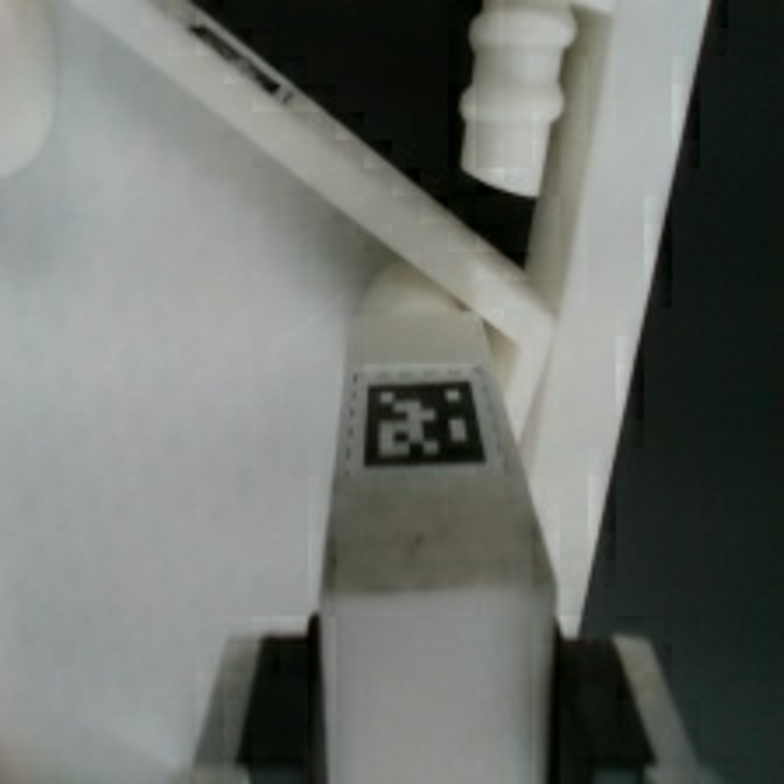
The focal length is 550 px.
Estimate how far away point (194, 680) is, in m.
0.177
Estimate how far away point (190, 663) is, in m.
0.175
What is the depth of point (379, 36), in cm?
14.4
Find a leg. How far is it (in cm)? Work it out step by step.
Location: (435, 526)
Edge pixels: (330, 523), (537, 523)
Size in pixels = 537 - 330 = 207 px
Actual size: about 2.7 cm
Distance = focal length * actual size / size in pixels = 550 * 2.7 / 207 = 7.2 cm
